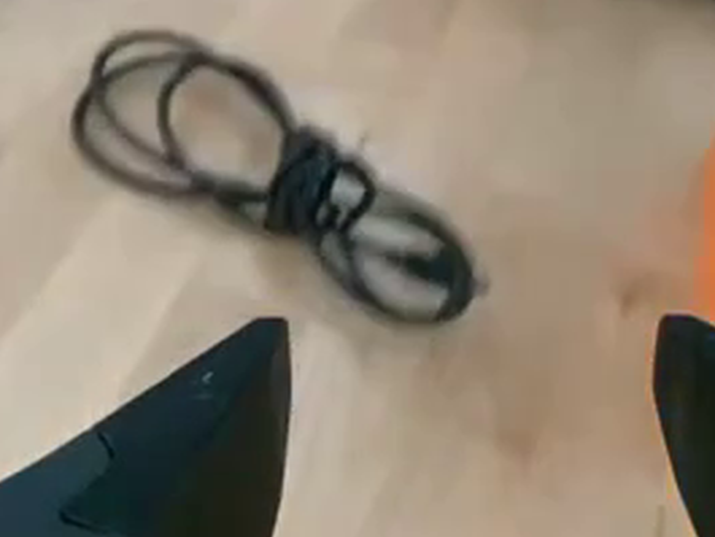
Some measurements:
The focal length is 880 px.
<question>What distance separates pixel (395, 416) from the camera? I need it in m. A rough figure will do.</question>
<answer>It's about 0.31 m away.</answer>
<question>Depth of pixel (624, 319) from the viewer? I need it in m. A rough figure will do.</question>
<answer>It's roughly 0.34 m from the lens.</answer>
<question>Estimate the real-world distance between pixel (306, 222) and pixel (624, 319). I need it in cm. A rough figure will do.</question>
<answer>Around 13 cm.</answer>
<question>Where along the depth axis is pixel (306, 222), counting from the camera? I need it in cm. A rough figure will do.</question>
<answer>33 cm, roughly.</answer>
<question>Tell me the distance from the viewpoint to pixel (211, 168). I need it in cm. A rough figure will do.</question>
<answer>Approximately 36 cm.</answer>
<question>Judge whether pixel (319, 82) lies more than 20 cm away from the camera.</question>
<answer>yep</answer>
